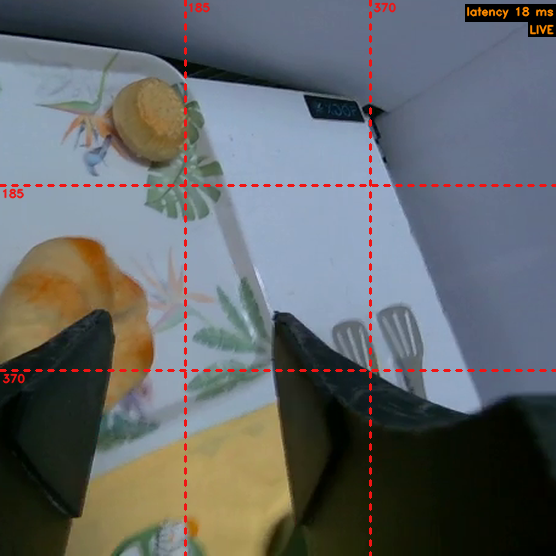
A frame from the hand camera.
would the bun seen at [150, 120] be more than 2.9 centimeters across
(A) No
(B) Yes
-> B
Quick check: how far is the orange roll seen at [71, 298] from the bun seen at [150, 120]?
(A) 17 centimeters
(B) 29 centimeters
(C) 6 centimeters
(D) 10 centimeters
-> A
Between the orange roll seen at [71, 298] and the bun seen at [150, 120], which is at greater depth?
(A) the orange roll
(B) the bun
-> B
